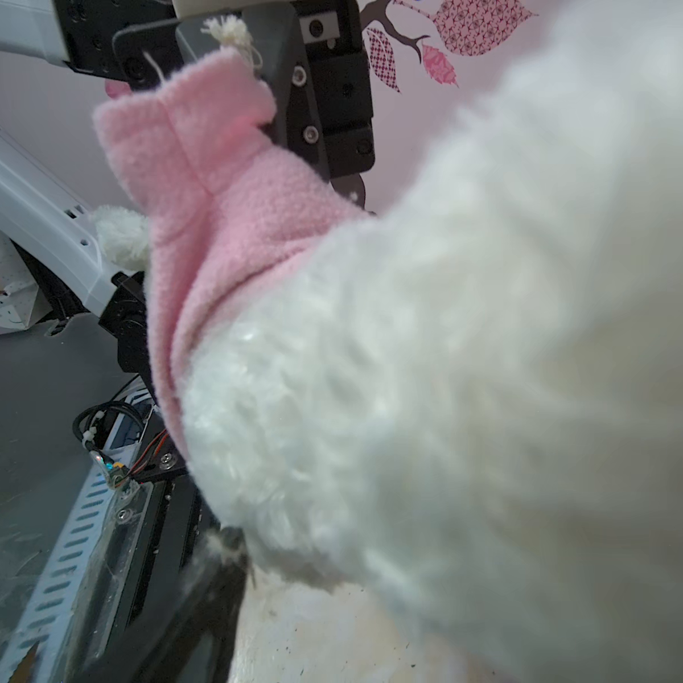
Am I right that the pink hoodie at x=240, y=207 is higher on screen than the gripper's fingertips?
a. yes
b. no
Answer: a
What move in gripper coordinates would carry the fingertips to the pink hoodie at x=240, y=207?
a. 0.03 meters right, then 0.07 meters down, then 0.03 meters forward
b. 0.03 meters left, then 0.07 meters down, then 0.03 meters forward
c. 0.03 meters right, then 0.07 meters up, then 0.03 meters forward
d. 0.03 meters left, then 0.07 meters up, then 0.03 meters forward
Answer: d
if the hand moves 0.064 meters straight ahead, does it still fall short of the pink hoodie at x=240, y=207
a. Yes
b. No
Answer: b
